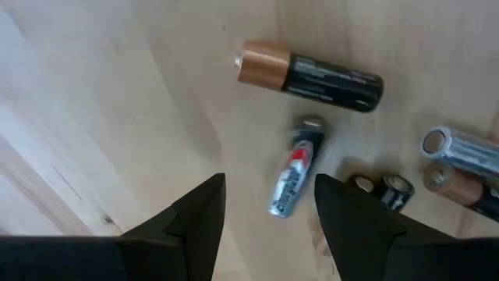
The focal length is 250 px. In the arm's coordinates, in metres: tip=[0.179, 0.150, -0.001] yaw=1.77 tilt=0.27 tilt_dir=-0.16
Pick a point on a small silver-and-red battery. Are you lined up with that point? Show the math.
Small silver-and-red battery: pixel (295, 179)
Going straight down, the gripper lands at: (274, 176)
Offset right in the picture ≈ 0.010 m
Offset up in the picture ≈ 0.003 m
Picture right, in the arm's axes = (cos(yaw), sin(yaw)) = (cos(1.77), sin(1.77)) = (-0.198, 0.980)
Picture up, in the arm's axes = (-sin(yaw), cos(yaw)) = (-0.980, -0.198)
Move = offset right × picture right + offset up × picture up = 0.010 × (-0.198, 0.980) + 0.003 × (-0.980, -0.198) = (-0.005, 0.009) m
Target = tip + move = (0.179, 0.150) + (-0.005, 0.009) = (0.174, 0.159) m
Length of the move = √((-0.005)² + 0.009²) = 0.010 m
Lined up (within 0.02 m)? 0.010 < 0.02, so yes
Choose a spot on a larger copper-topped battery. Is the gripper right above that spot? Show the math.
Larger copper-topped battery: pixel (310, 76)
Going straight down, the gripper lands at: (274, 176)
Offset right in the picture ≈ 0.010 m
Offset up in the picture ≈ 0.049 m
Picture right, in the arm's axes = (cos(yaw), sin(yaw)) = (cos(1.77), sin(1.77)) = (-0.198, 0.980)
Picture up, in the arm's axes = (-sin(yaw), cos(yaw)) = (-0.980, -0.198)
Move = offset right × picture right + offset up × picture up = 0.010 × (-0.198, 0.980) + 0.049 × (-0.980, -0.198) = (-0.050, 0.000) m
Target = tip + move = (0.179, 0.150) + (-0.050, 0.000) = (0.129, 0.150) m
Length of the move = √((-0.050)² + 0.000²) = 0.050 m
Lined up (within 0.02 m)? 0.050 ≥ 0.02, so no
